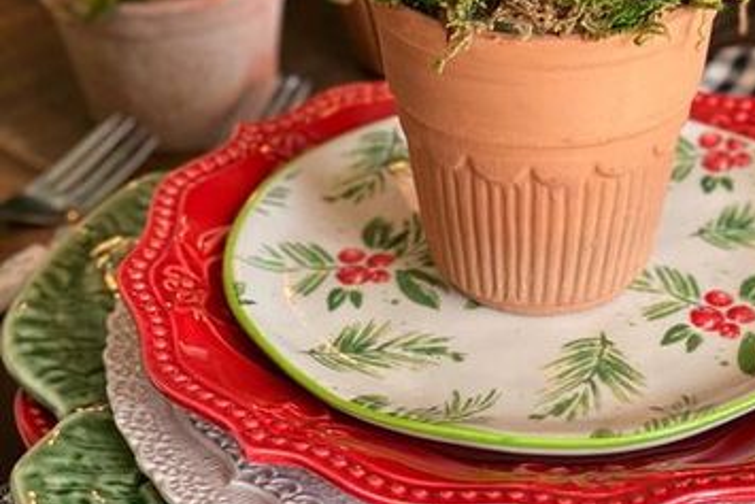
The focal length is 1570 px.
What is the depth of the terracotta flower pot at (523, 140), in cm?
58.8
